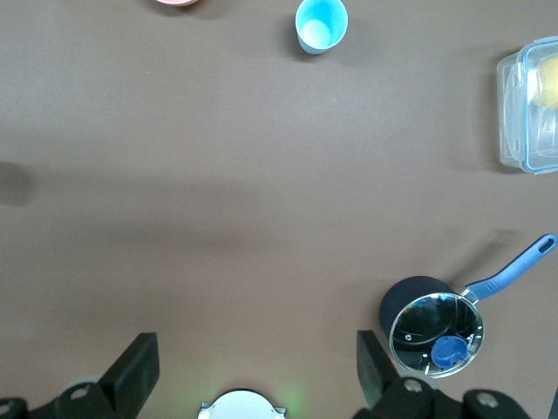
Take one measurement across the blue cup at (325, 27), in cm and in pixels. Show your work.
Real size: about 8.3 cm
Opposite edges: (296, 27), (346, 27)
Apparent size = 346 - 296 = 50 px
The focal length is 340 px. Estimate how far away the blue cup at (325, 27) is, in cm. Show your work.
Distance = focal length * real size / apparent size = 340 * 8.3 / 50 = 56.4 cm
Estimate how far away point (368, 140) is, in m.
0.603
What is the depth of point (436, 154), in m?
0.609
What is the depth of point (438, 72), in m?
0.576
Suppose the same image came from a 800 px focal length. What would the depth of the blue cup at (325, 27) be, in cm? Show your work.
Distance = focal length * real size / apparent size = 800 * 8.3 / 50 = 132.8 cm
